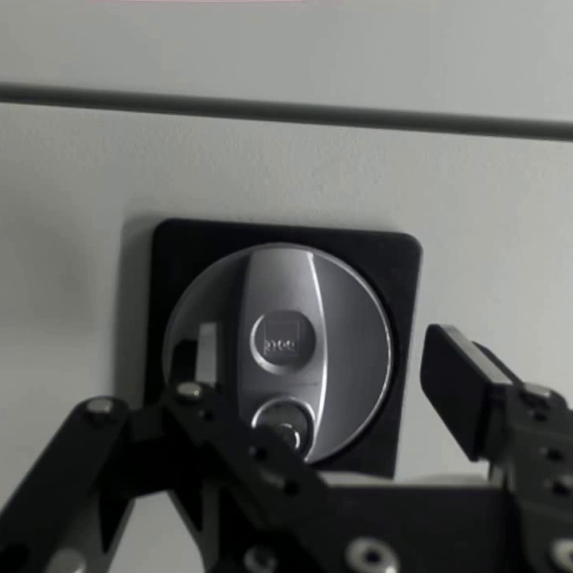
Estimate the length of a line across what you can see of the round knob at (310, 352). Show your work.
Physical size: about 7.3 cm
Edge pixels: (190, 284), (385, 395)
Apparent size = sqrt((385 - 190)^2 + (395 - 284)^2) = 224 px
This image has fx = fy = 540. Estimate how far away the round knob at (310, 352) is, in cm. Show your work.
Distance from the camera = focal length * physical size / apparent size = 540 * 7.3 / 224 = 17.6 cm
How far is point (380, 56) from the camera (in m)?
0.18
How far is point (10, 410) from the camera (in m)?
0.18
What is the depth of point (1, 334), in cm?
17.9
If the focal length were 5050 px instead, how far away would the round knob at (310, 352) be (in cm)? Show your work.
Distance from the camera = focal length * physical size / apparent size = 5050 * 7.3 / 224 = 164.6 cm
